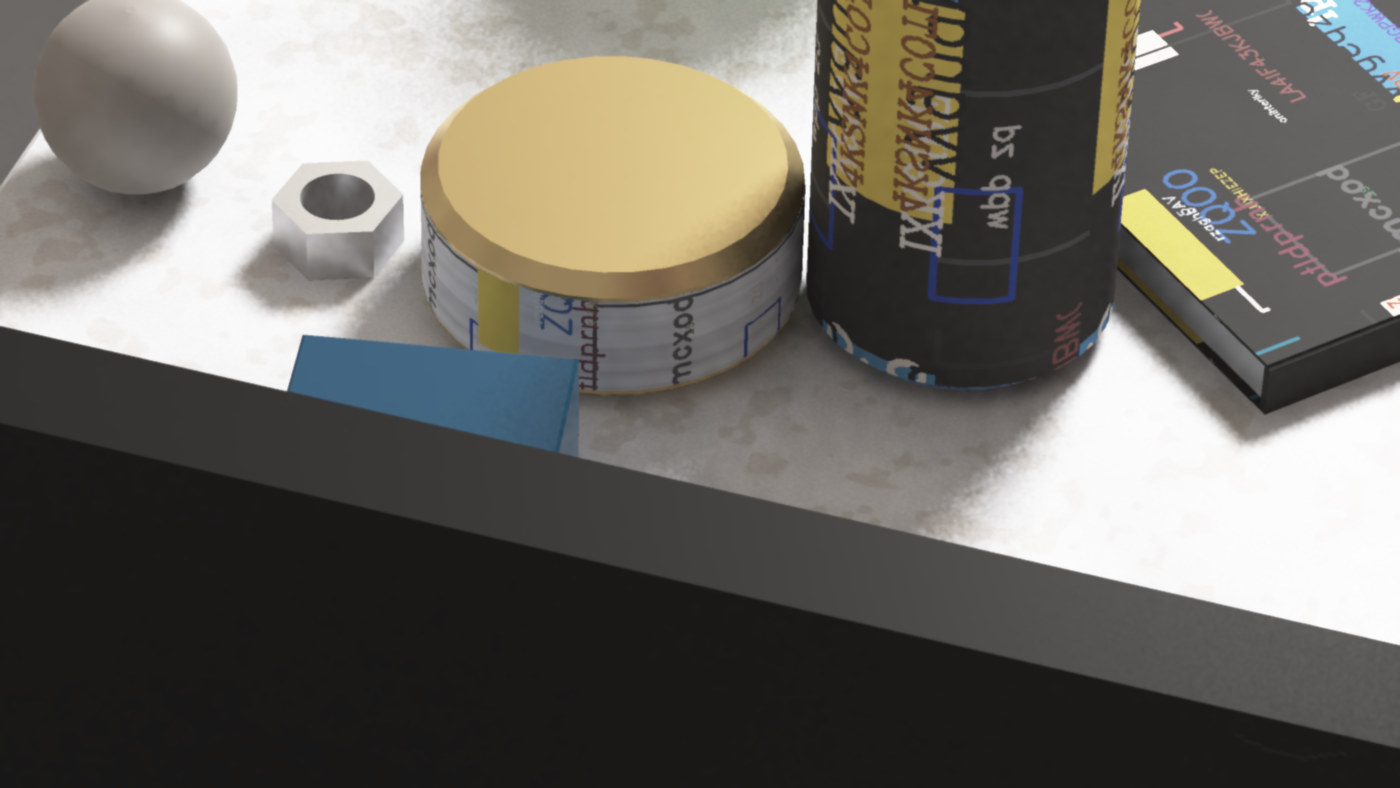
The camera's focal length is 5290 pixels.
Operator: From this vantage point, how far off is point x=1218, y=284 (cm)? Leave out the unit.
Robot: 116.9
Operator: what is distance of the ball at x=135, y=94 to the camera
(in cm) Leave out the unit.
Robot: 117.6
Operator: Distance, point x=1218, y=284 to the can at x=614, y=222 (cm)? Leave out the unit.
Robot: 13.5
